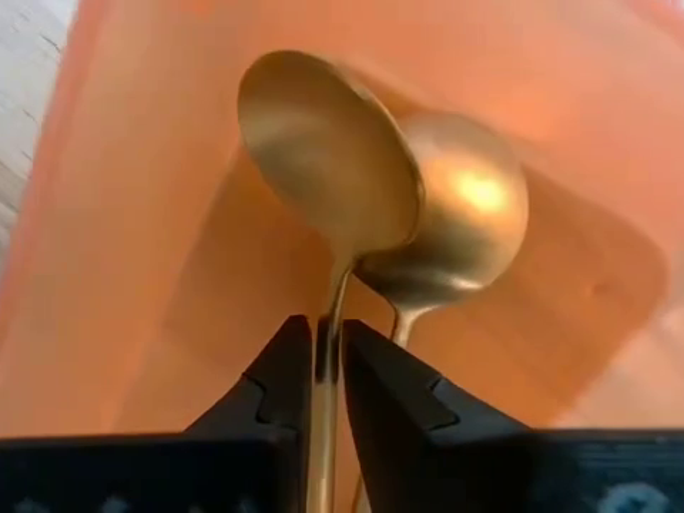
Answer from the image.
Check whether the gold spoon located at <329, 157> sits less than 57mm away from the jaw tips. Yes
